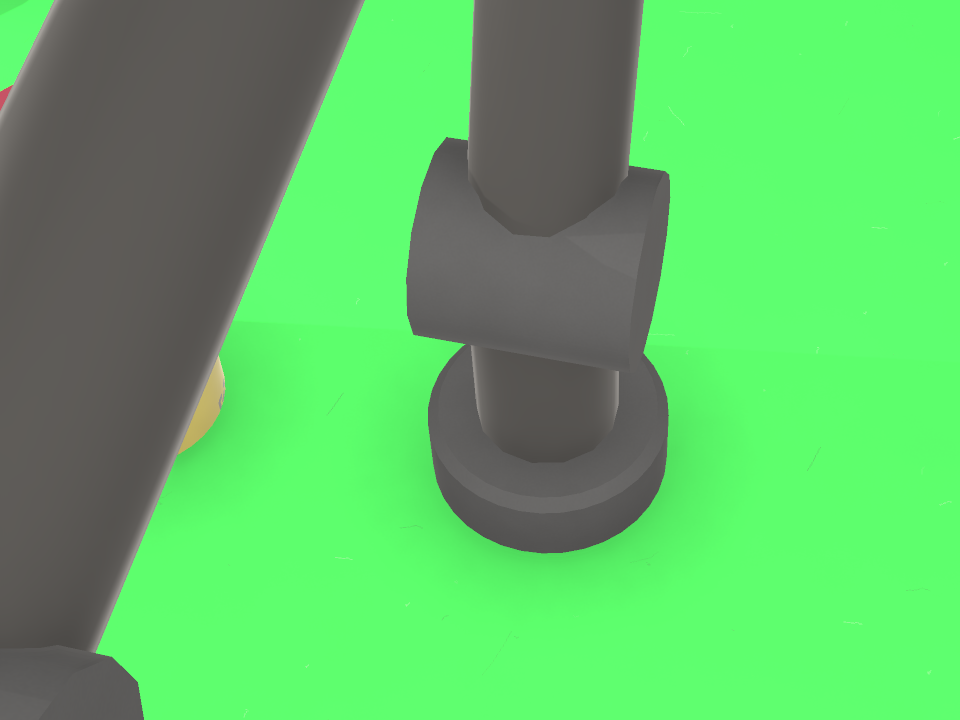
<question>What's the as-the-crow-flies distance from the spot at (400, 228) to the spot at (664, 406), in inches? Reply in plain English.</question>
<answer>Somewhere around 6.2 inches.</answer>
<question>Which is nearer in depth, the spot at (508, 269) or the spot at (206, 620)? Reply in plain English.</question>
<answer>The spot at (508, 269) is closer to the camera.</answer>
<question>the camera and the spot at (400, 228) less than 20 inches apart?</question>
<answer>No</answer>
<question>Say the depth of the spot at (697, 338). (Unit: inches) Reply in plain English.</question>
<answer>Around 29.1 inches.</answer>
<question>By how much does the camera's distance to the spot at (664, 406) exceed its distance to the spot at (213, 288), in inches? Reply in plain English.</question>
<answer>14.3 inches, approximately.</answer>
